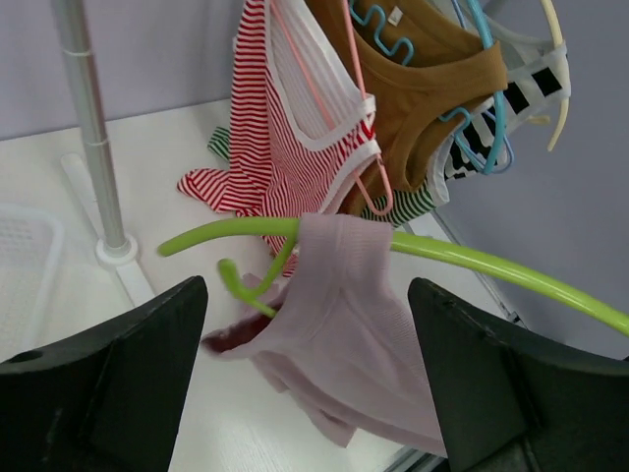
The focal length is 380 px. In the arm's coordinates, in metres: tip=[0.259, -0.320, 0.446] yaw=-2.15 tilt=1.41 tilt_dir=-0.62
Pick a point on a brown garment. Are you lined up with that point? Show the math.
Brown garment: at (450, 73)
Where the gripper would land if lowered straight down: (219, 412)
Gap right in the picture ≈ 0.155 m
Gap up in the picture ≈ 0.276 m
Picture right, in the arm's axes = (cos(yaw), sin(yaw)) = (cos(-2.15), sin(-2.15)) = (-0.547, -0.837)
Picture up, in the arm's axes = (-sin(yaw), cos(yaw)) = (0.837, -0.547)
Move = gap right × picture right + gap up × picture up = 0.155 × (-0.547, -0.837) + 0.276 × (0.837, -0.547) = (0.146, -0.281) m
Goal = tip + move = (0.259, -0.320) + (0.146, -0.281) = (0.405, -0.601) m
Length of the move = √(0.146² + (-0.281)²) = 0.317 m
Lined up (within 0.02 m)? 0.317 ≥ 0.02, so no
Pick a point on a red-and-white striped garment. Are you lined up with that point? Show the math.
Red-and-white striped garment: at (293, 164)
Where the gripper would land if lowered straight down: (219, 412)
Gap right in the picture ≈ 0.042 m
Gap up in the picture ≈ 0.284 m
Picture right, in the arm's axes = (cos(yaw), sin(yaw)) = (cos(-2.15), sin(-2.15)) = (-0.547, -0.837)
Picture up, in the arm's axes = (-sin(yaw), cos(yaw)) = (0.837, -0.547)
Move = gap right × picture right + gap up × picture up = 0.042 × (-0.547, -0.837) + 0.284 × (0.837, -0.547) = (0.215, -0.191) m
Goal = tip + move = (0.259, -0.320) + (0.215, -0.191) = (0.474, -0.511) m
Length of the move = √(0.215² + (-0.191)²) = 0.288 m
Lined up (within 0.02 m)? 0.288 ≥ 0.02, so no
